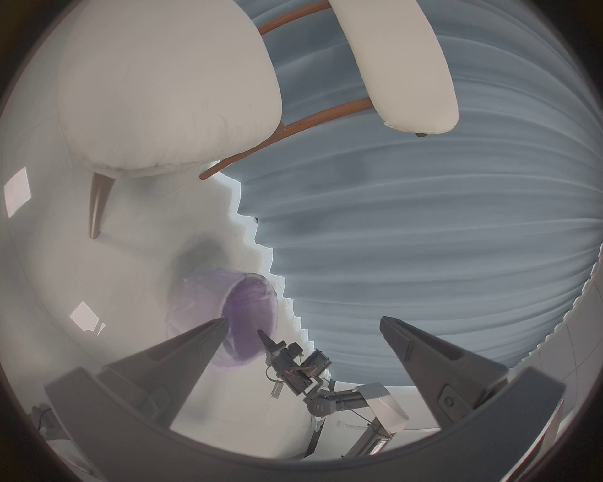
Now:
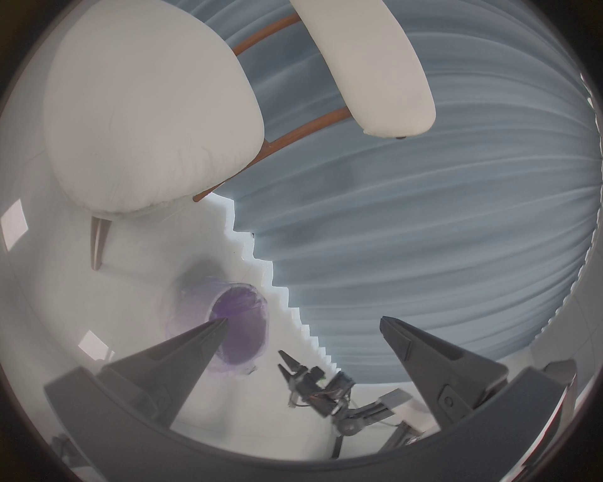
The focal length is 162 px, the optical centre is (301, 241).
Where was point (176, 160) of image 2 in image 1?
[189, 123]
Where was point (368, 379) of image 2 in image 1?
[353, 379]
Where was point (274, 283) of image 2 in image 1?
[272, 271]
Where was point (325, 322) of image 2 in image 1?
[319, 316]
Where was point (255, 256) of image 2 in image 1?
[257, 241]
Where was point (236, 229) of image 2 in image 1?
[240, 212]
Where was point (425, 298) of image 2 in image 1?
[422, 304]
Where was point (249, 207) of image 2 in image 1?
[256, 191]
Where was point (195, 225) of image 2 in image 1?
[199, 204]
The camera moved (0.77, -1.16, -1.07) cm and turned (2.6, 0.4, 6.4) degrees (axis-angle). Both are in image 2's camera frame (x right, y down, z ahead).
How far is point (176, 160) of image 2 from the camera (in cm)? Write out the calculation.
Same point in image 1: (189, 123)
Lens distortion: too large to triangulate
Depth by eye ≈ 11.9 cm
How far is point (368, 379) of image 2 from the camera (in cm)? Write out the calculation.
Same point in image 1: (353, 379)
Lens distortion: too large to triangulate
Depth by eye ≈ 153.5 cm
